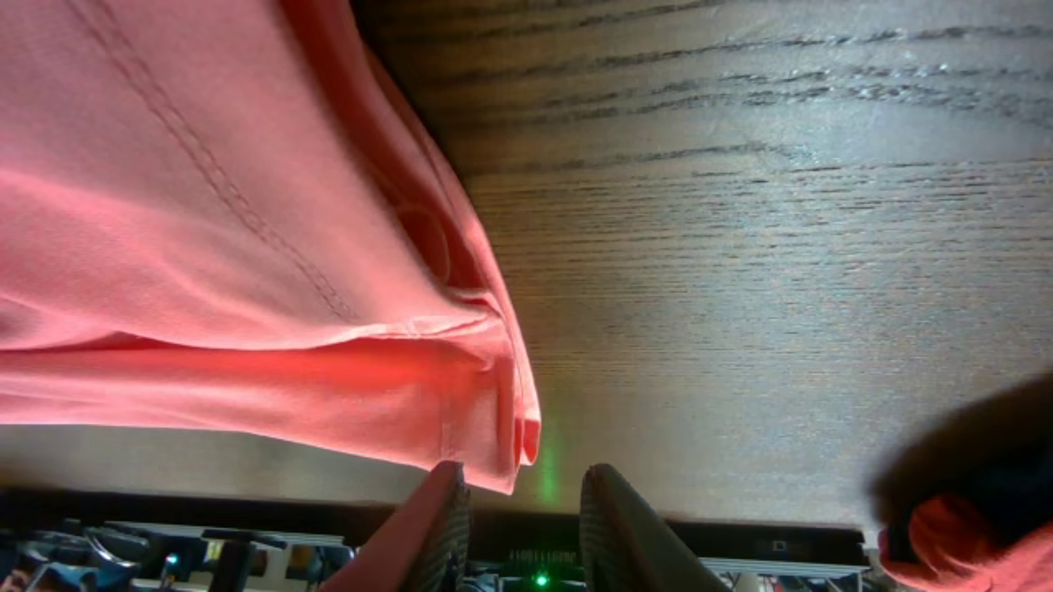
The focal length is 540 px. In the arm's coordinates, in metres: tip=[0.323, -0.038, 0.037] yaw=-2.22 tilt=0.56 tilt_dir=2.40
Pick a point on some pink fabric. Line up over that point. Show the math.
Pink fabric: pixel (254, 286)
Going straight down, the gripper lands at: (535, 274)
Gap right in the picture: about -0.052 m
Gap up in the picture: about 0.017 m (as if seen from straight overhead; perspective puts the point's pixel below the landing spot)
Picture right, in the arm's axes = (cos(yaw), sin(yaw)) = (cos(-2.22), sin(-2.22)) = (-0.605, -0.797)
Picture up, in the arm's axes = (-sin(yaw), cos(yaw)) = (0.797, -0.605)
Move = gap right * picture right + gap up * picture up = -0.052 * (-0.605, -0.797) + 0.017 * (0.797, -0.605) = (0.045, 0.031) m
Goal = tip + move = (0.323, -0.038) + (0.045, 0.031) = (0.368, -0.007) m
Length of the move = sqrt(0.045^2 + 0.031^2) = 0.055 m
Lined up before moving (within 0.02 m)? 0.055 >= 0.02, so no
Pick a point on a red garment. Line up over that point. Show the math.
Red garment: pixel (963, 564)
Going straight down, the gripper lands at: (535, 274)
Gap right in the picture: about 0.154 m
Gap up in the picture: about -0.107 m
Picture right, in the arm's axes = (cos(yaw), sin(yaw)) = (cos(-2.22), sin(-2.22)) = (-0.605, -0.797)
Picture up, in the arm's axes = (-sin(yaw), cos(yaw)) = (0.797, -0.605)
Move = gap right * picture right + gap up * picture up = 0.154 * (-0.605, -0.797) + (-0.107) * (0.797, -0.605) = (-0.178, -0.058) m
Goal = tip + move = (0.323, -0.038) + (-0.178, -0.058) = (0.145, -0.096) m
Length of the move = sqrt((-0.178)^2 + (-0.058)^2) = 0.187 m
Lined up before moving (within 0.02 m)? 0.187 >= 0.02, so no
